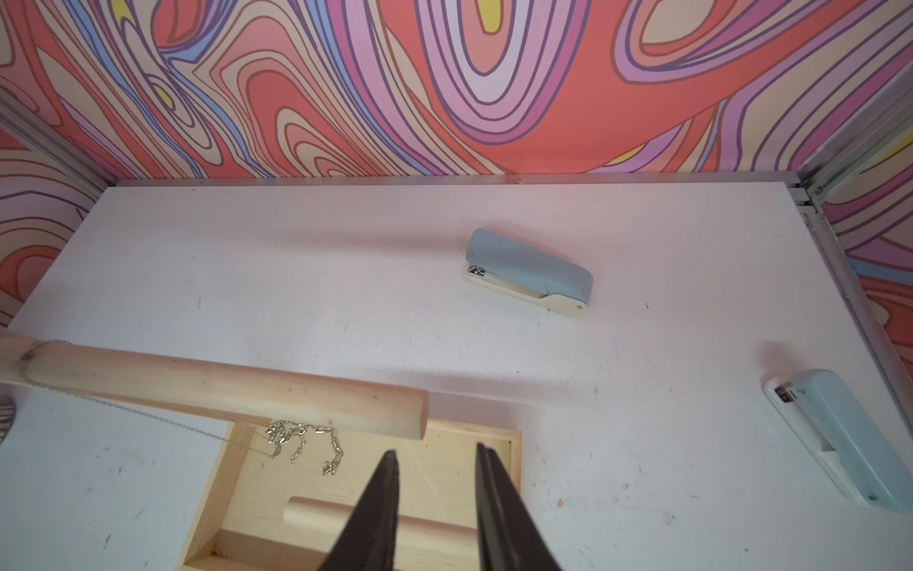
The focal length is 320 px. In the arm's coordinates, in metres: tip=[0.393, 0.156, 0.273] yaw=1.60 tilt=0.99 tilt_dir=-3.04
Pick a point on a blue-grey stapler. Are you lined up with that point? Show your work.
Blue-grey stapler: at (528, 271)
Spot straight below the gripper: (468, 479)
Error right in the image ~ 0.075 m
Error up in the image ~ 0.188 m
Image right, in the arm's axes = (cos(yaw), sin(yaw)) = (cos(1.60), sin(1.60)) = (-0.029, 1.000)
Image up, in the arm's axes = (-sin(yaw), cos(yaw)) = (-1.000, -0.029)
Move = error right * image right + error up * image up = 0.075 * (-0.029, 1.000) + 0.188 * (-1.000, -0.029) = (-0.190, 0.070) m
Target = tip + move = (0.393, 0.156) + (-0.190, 0.070) = (0.203, 0.226) m
Distance to move = sqrt((-0.190)**2 + 0.070**2) = 0.202 m
Lined up (within 0.02 m)? 0.202 >= 0.02, so no
